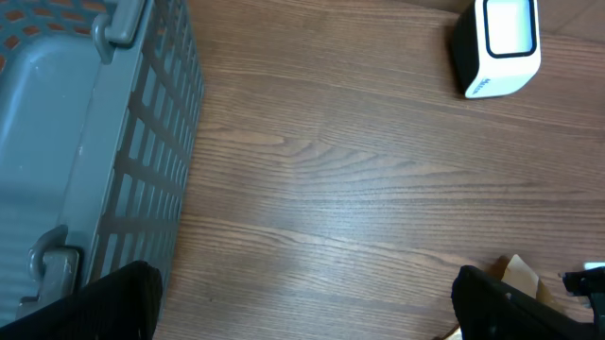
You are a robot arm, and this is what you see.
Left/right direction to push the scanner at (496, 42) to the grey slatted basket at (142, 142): left.
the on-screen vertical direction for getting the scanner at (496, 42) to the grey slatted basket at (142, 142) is down
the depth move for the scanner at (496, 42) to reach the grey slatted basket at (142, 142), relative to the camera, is closer
